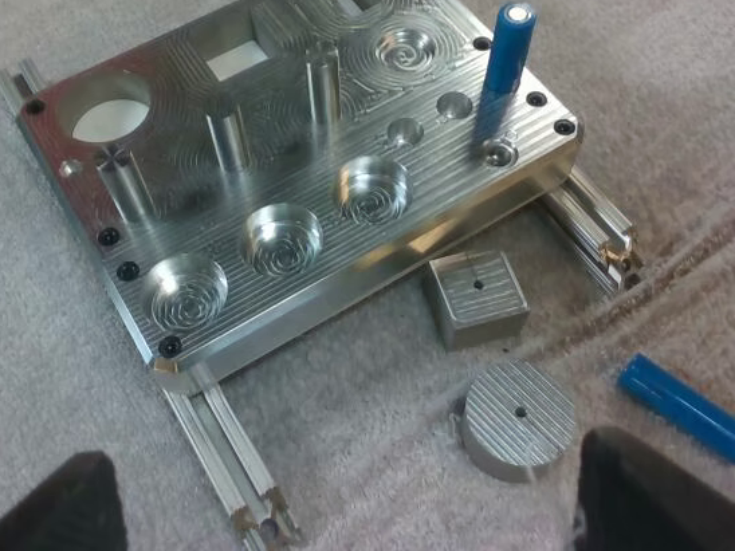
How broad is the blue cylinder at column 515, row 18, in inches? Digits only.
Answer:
0.7
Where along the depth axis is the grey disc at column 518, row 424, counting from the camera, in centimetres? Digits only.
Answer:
37.0
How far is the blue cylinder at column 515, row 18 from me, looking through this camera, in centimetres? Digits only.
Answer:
39.0
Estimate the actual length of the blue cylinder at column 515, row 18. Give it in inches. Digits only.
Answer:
1.9
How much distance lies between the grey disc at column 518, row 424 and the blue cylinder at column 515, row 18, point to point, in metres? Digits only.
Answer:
0.190
